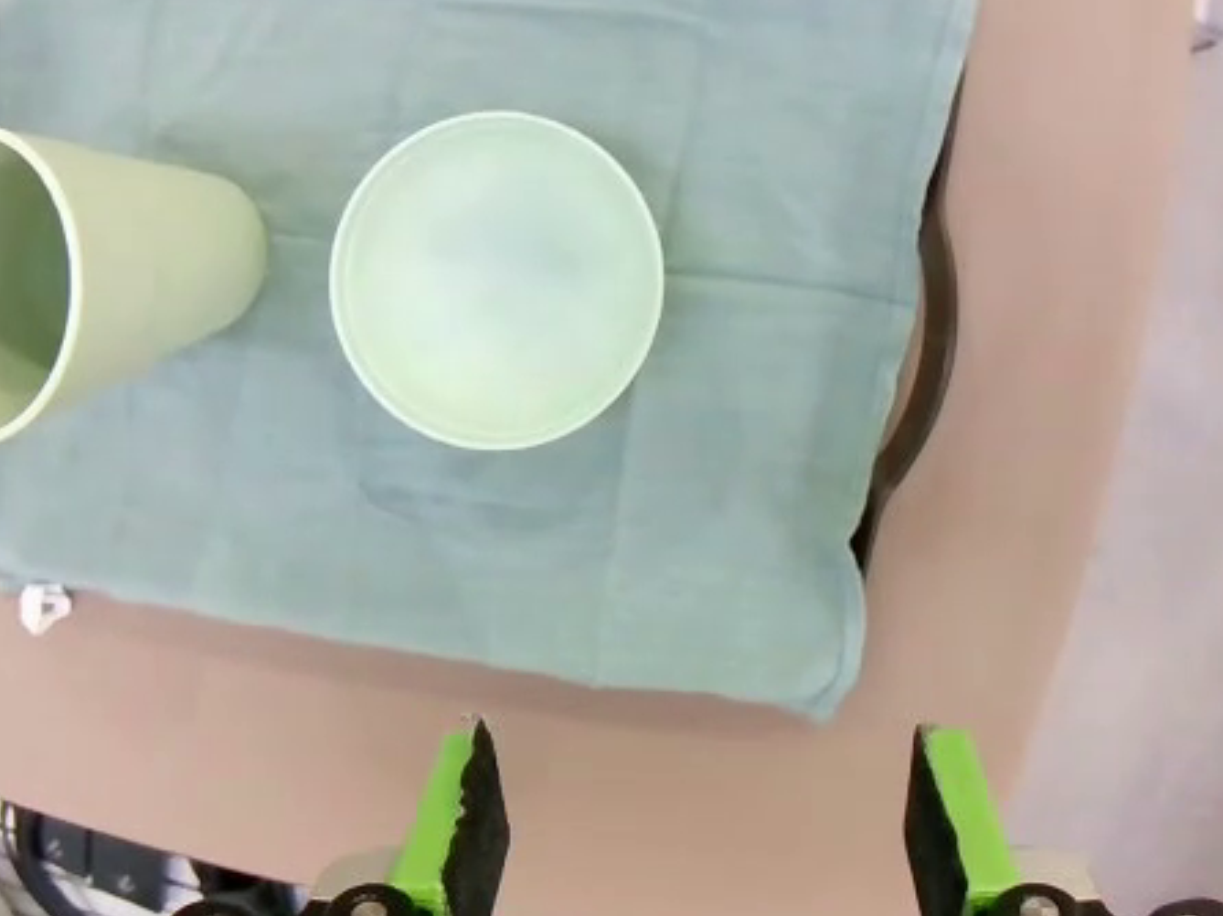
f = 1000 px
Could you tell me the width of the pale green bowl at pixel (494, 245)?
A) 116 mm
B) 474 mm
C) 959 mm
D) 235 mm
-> A
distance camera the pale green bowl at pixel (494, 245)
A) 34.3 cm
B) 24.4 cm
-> A
